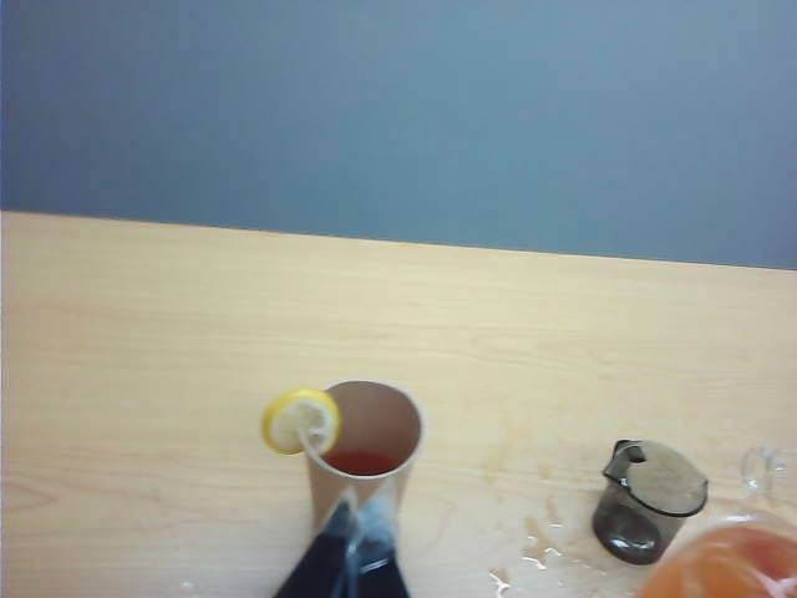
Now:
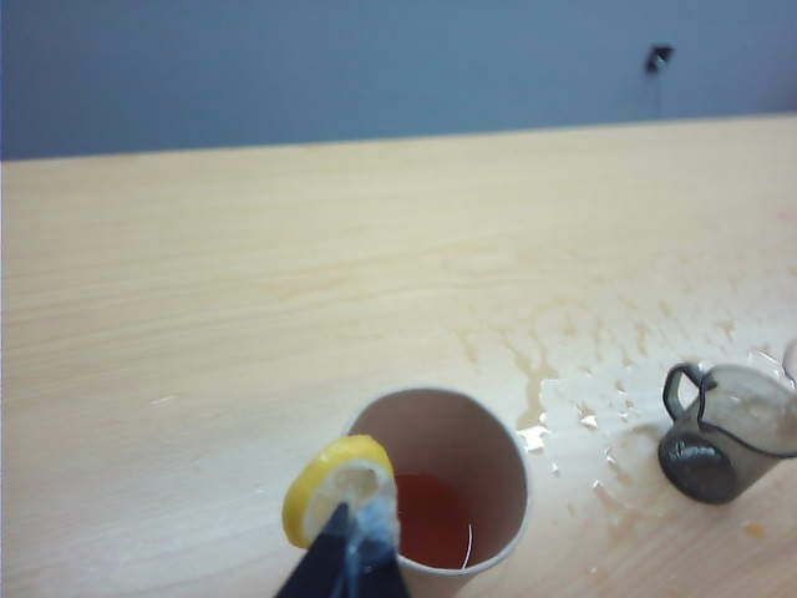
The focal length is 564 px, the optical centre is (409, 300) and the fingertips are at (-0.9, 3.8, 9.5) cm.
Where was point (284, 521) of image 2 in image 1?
[261, 425]
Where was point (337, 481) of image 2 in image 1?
[297, 410]
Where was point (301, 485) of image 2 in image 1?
[274, 404]
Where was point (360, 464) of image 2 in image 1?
[314, 404]
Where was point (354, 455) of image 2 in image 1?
[311, 398]
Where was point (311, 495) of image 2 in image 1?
[278, 411]
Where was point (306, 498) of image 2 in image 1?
[275, 412]
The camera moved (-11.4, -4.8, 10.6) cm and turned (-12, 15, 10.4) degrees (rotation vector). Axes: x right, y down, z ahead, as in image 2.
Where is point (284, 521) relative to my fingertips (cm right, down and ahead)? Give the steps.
Same point in image 1: (261, 425)
Lens distortion: small
Corrected for the turn = (261, 425) rotated by (12, -15, -10.4) degrees = (113, 352)
Parallax in x = 113 - 284 = -171 px
Pixels from centre = 113 - 409 = -296 px
Depth = (focal length * move right - pixels from centre * move ahead) / parallax = (564 * (-11.4) - (-296) * 10.6) / (-171) = (-6429.6 - (-3137.6)) / (-171) = -3292 / (-171) = 19.3 cm
Right of the camera = (x - centre x) * depth / focal length = (284 - 409) * 19.3 / 564 = -4.3 cm
Down from the camera = (y - centre y) * depth / focal length = (521 - 300) * 19.3 / 564 = 7.6 cm
From the fingertips = (right, down, depth) - fingertips = (-4.3, 7.6, 19.3) - (-0.9, 3.8, 9.5) = (-3.4, 3.8, 9.8) cm
Is that point where the fingertips would close? no
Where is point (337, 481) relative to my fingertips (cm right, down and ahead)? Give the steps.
Same point in image 1: (297, 410)
Lens distortion: small
Corrected for the turn = (297, 410) rotated by (12, -15, -10.4) degrees = (149, 328)
Parallax in x = 149 - 337 = -188 px
Pixels from centre = 149 - 409 = -260 px
Depth = (focal length * move right - pixels from centre * move ahead) / parallax = (564 * (-11.4) - (-260) * 10.6) / (-188) = (-6429.6 - (-2756)) / (-188) = -3673.6 / (-188) = 19.5 cm
Right of the camera = (x - centre x) * depth / focal length = (337 - 409) * 19.5 / 564 = -2.5 cm
Down from the camera = (y - centre y) * depth / focal length = (481 - 300) * 19.5 / 564 = 6.3 cm
From the fingertips = (right, down, depth) - fingertips = (-2.5, 6.3, 19.5) - (-0.9, 3.8, 9.5) = (-1.6, 2.5, 10.0) cm
Is that point where the fingertips would close? no
